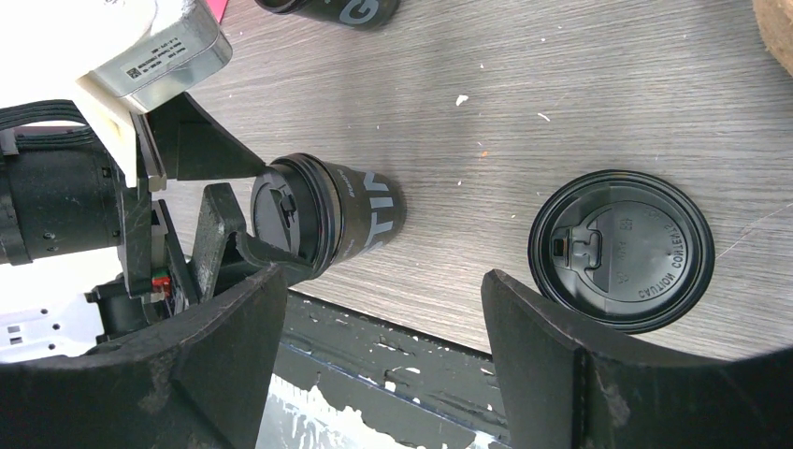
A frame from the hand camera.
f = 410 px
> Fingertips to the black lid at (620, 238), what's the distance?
6.2 inches
